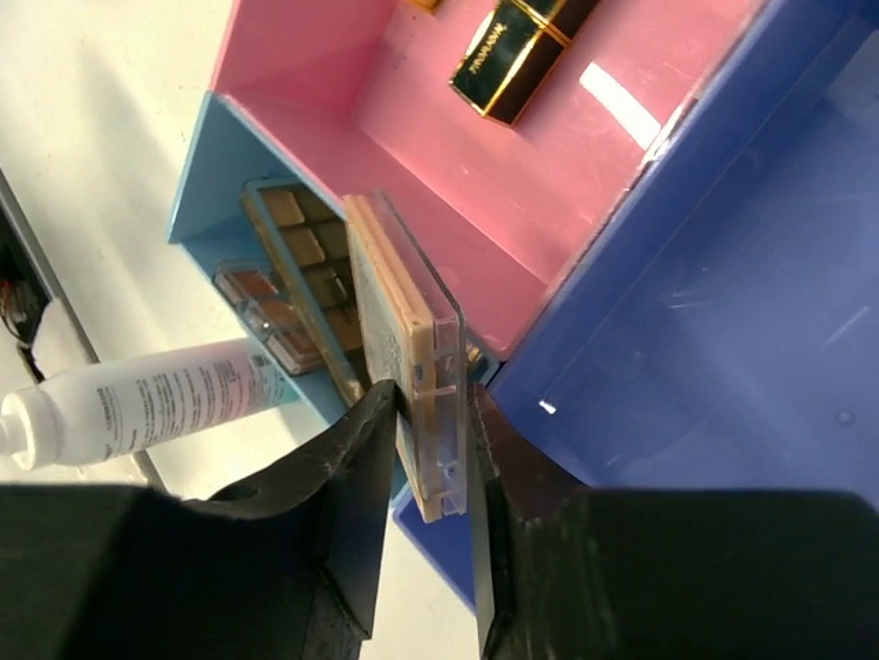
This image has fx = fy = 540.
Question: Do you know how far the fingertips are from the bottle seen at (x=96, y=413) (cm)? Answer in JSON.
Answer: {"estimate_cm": 16.5}

